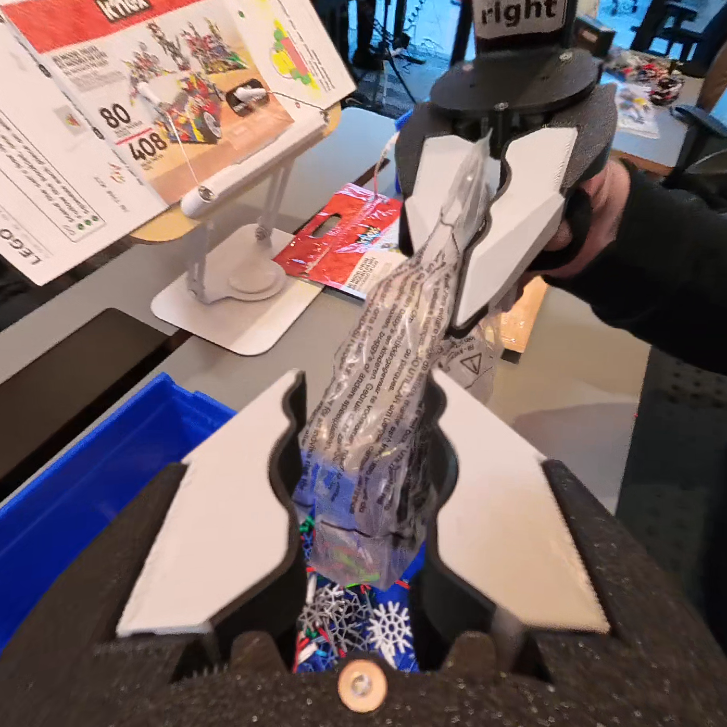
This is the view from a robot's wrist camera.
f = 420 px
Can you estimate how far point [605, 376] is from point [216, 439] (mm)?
The distance is about 526mm.

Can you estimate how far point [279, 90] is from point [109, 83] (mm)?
The distance is about 172mm.

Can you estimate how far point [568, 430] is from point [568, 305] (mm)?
The distance is about 211mm.

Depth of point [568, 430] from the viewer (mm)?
Close to 454mm.

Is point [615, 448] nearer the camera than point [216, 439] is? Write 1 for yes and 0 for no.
0

